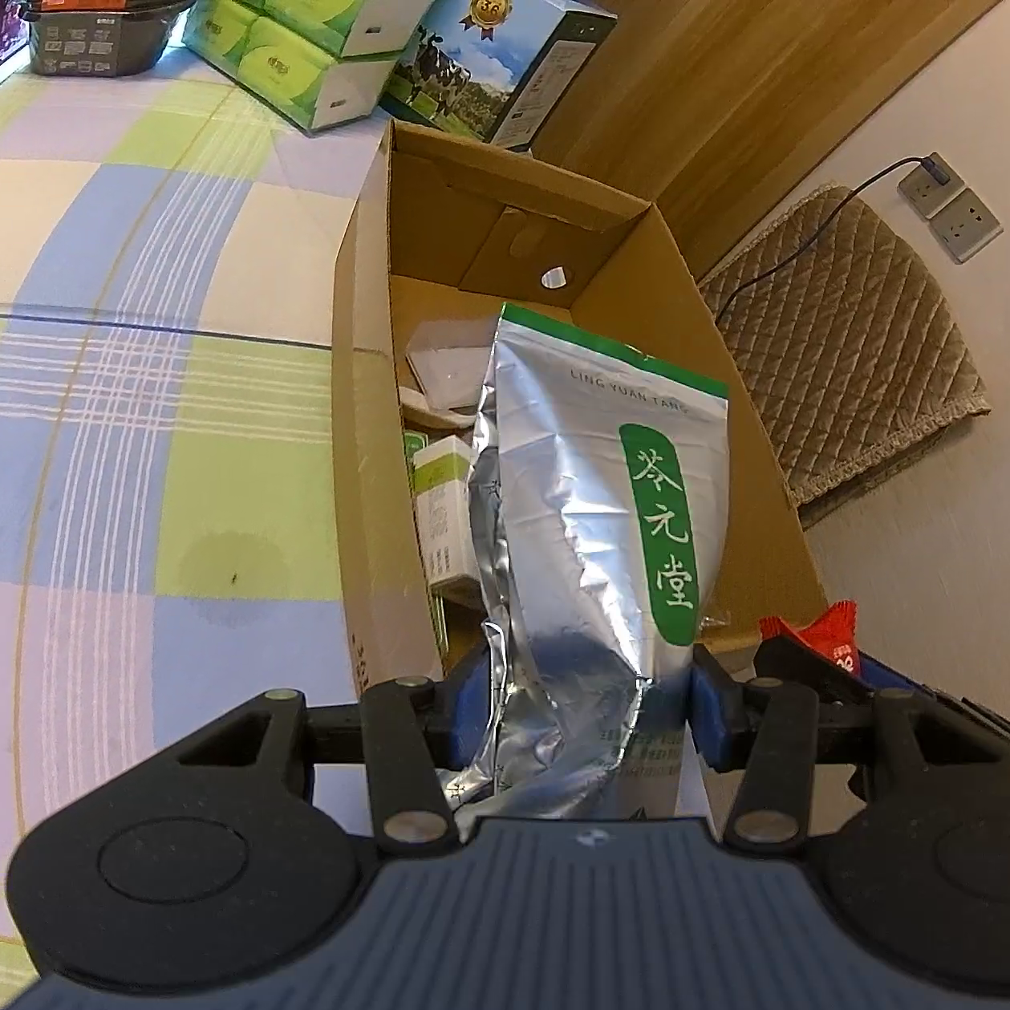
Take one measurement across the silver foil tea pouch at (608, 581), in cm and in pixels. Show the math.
True size ≈ 5.5 cm
Edge pixels: (480, 570), (712, 590)
Size in the image = √((712 - 480)² + (590 - 570)²) = 233 px
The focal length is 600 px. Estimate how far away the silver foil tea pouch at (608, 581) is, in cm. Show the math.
Distance from the camera = focal length · true size / size in the image = 600 · 5.5 / 233 = 14.2 cm
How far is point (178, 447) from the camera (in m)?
0.27
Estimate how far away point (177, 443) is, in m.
0.27
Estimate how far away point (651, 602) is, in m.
0.13
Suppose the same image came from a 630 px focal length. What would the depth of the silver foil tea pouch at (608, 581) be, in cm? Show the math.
Distance from the camera = focal length · true size / size in the image = 630 · 5.5 / 233 = 14.9 cm
